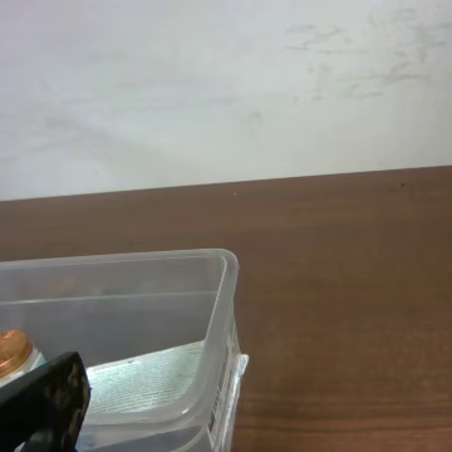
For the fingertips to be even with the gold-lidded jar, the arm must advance fourteen centimetres.
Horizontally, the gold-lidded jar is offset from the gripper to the left.
